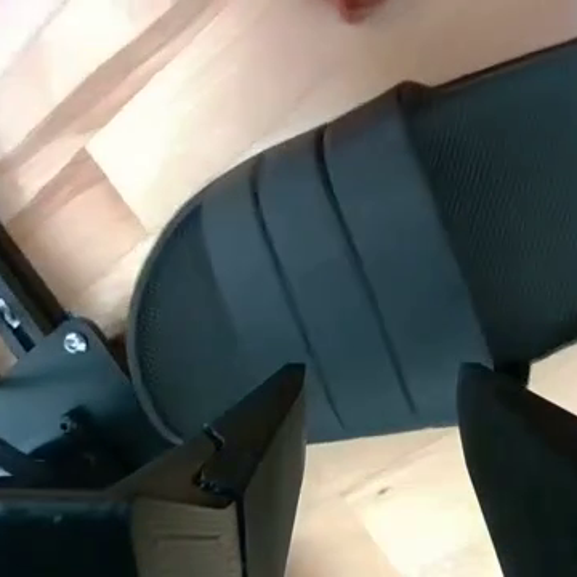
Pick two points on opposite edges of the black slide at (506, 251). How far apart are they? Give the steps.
Real size ≈ 9.3 cm
Opposite edges: (431, 89), (553, 350)
Size in pixels = √((553 - 431)² + (350 - 89)²) = 288 px
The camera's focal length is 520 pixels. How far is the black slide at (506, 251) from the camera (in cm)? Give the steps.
Depth = focal length · real size / size in pixels = 520 · 9.3 / 288 = 16.8 cm
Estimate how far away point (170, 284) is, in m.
0.194
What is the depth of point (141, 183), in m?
0.222
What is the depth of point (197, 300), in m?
0.192
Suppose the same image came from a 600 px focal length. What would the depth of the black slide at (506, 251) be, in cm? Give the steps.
Depth = focal length · real size / size in pixels = 600 · 9.3 / 288 = 19.4 cm
